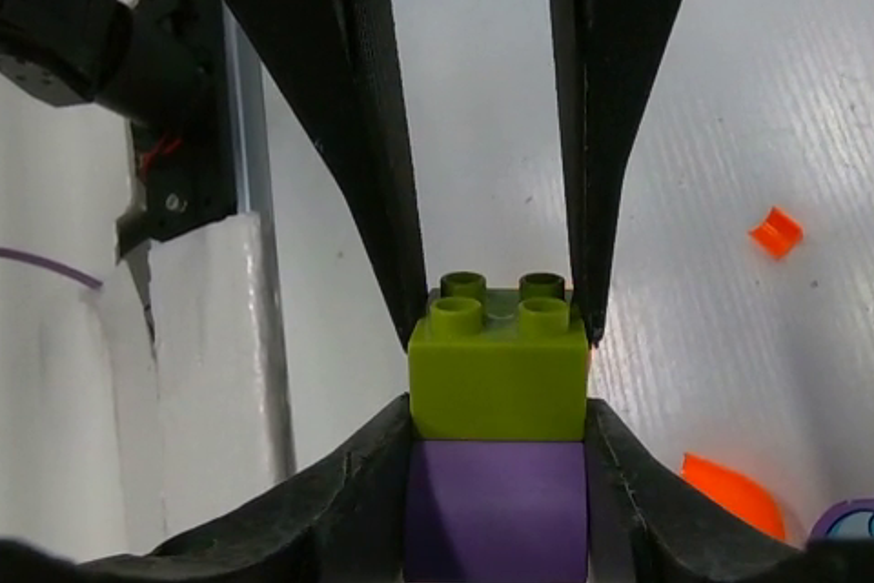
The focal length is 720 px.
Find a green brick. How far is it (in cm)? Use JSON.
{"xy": [497, 354], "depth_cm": 12.4}
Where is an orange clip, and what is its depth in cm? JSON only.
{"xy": [727, 483], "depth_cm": 28.2}
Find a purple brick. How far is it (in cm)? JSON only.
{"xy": [497, 511], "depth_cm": 12.4}
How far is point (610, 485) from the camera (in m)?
0.097
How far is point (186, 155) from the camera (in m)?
0.462
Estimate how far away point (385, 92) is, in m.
0.121
